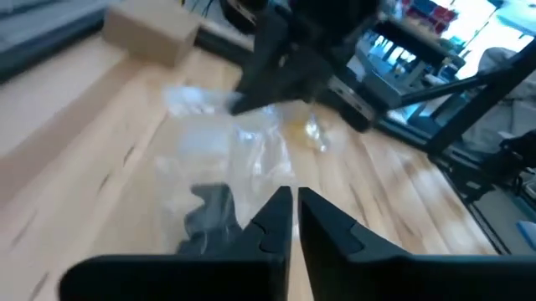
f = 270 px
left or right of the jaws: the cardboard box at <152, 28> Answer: Left, no doubt.
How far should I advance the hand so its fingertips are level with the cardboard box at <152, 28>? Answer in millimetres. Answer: Estimated 315 mm.
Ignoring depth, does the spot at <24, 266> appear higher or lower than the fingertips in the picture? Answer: The spot at <24, 266> is lower in the picture.
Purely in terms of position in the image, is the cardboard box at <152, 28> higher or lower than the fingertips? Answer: The cardboard box at <152, 28> is higher in the image.
